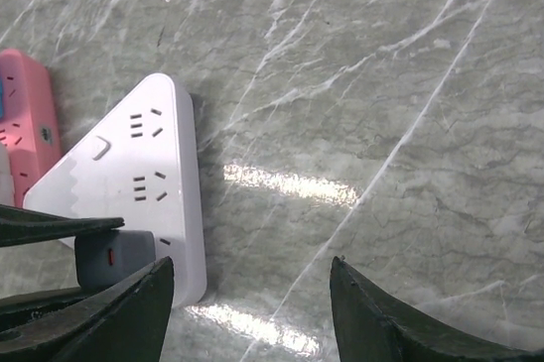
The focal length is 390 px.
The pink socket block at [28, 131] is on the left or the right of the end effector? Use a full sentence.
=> Horizontally, the pink socket block at [28, 131] is offset from the gripper to the left.
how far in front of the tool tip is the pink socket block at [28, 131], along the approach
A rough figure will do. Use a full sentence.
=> Along the gripper's pointing direction, the pink socket block at [28, 131] lies ahead of the fingertips by 0.16 m.
